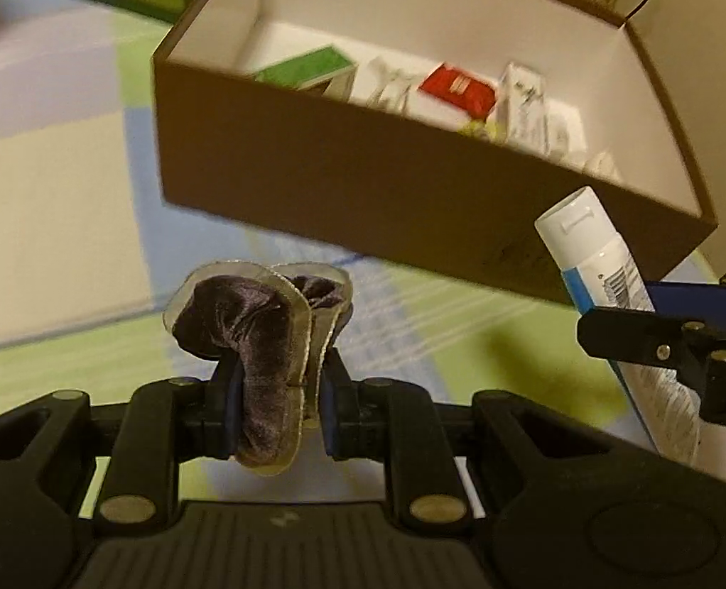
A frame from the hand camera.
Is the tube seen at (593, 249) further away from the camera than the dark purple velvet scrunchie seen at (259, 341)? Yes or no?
yes
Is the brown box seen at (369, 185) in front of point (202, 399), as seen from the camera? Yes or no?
no
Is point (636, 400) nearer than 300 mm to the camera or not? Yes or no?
yes
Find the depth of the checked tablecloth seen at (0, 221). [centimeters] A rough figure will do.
28 cm
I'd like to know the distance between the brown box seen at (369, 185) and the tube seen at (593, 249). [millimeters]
138 mm
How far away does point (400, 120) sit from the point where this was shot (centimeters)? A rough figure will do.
24 cm
